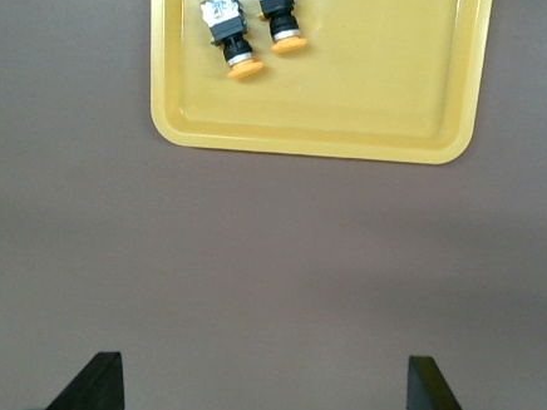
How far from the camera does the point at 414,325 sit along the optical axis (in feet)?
1.865

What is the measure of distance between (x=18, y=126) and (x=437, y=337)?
1.765 ft

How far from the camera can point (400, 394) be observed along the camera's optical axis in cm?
59.1

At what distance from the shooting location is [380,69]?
50.3cm

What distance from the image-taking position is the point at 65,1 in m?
0.513

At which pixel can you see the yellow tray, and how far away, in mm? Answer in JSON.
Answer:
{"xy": [424, 52], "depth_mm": 494}

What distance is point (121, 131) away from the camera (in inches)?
21.40

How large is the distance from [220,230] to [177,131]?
0.403ft

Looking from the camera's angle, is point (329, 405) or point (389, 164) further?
point (329, 405)

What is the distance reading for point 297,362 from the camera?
1.948 feet

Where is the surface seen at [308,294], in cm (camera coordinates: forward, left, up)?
(57.0, -4.1, -10.4)

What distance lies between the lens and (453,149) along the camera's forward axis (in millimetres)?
496

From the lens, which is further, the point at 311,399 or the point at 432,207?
the point at 311,399

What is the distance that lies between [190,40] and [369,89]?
0.197 m

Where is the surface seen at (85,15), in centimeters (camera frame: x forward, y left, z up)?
(51.5, 19.7, 20.0)

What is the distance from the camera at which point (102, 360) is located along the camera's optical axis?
5.70 inches

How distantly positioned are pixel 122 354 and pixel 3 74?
0.350 meters
